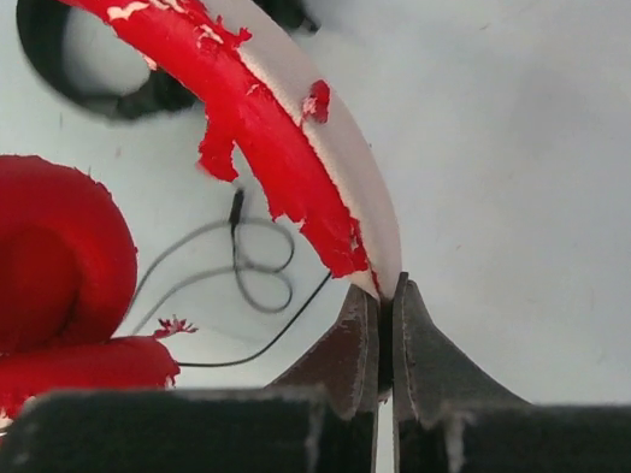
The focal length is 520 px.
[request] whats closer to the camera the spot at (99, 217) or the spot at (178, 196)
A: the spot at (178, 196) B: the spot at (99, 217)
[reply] B
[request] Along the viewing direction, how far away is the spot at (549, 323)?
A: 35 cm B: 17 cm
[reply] A
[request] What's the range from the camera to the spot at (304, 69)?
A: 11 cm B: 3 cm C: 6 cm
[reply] A
